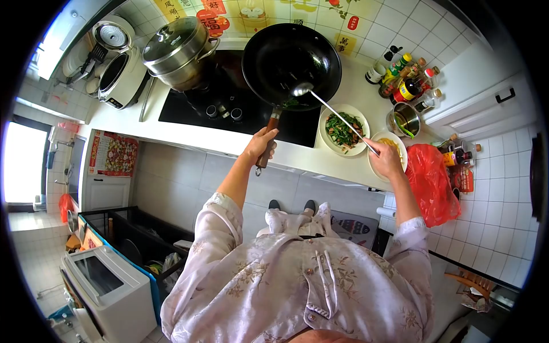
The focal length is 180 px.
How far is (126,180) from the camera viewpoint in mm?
1327

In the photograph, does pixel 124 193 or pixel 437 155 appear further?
pixel 124 193

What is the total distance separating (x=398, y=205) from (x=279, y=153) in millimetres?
451

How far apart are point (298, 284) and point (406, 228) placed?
11.46 inches

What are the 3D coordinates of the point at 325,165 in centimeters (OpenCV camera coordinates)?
(18.9, -4.6, 64.0)

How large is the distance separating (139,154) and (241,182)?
6.097ft

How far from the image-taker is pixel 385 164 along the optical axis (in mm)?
373

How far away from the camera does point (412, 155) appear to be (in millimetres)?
567

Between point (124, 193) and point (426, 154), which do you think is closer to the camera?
point (426, 154)

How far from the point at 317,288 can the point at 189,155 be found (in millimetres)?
1520

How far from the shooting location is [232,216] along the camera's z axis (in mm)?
390

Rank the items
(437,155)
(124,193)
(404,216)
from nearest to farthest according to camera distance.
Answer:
(404,216)
(437,155)
(124,193)

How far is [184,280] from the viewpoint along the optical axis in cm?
20.9

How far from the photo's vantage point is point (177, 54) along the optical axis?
1.424ft

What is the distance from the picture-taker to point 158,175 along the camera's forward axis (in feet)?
5.015

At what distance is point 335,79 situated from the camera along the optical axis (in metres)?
0.516

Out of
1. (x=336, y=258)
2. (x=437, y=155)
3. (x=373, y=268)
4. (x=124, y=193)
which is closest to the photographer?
(x=373, y=268)

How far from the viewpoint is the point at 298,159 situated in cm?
64.9

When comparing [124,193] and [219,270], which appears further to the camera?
[124,193]

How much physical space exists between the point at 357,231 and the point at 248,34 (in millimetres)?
1554

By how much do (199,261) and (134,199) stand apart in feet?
6.463

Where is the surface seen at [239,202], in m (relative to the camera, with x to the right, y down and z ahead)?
(-0.089, 0.062, 0.435)

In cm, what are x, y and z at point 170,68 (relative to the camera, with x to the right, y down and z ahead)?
(-37.1, -38.6, 45.4)
